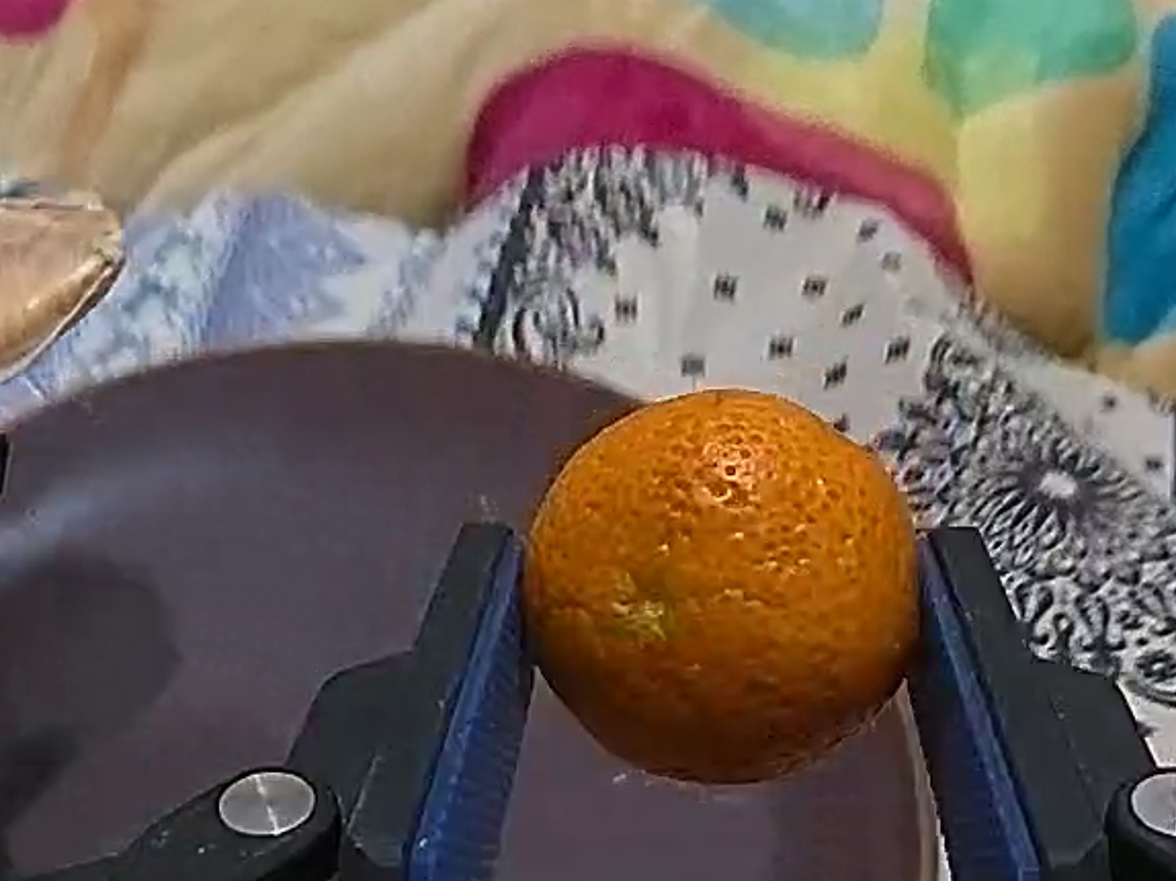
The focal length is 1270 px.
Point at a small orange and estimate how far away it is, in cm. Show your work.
Position in the image: (716, 552)
Edge pixels: (525, 609), (915, 565)
Apparent size = √((915 − 525)² + (609 − 565)²) = 392 px
True size ≈ 3.4 cm
Distance from the camera = focal length × true size / apparent size = 1270 × 3.4 / 392 = 11.0 cm
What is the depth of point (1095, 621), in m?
0.212
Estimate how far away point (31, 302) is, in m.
0.155
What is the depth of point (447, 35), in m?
0.384
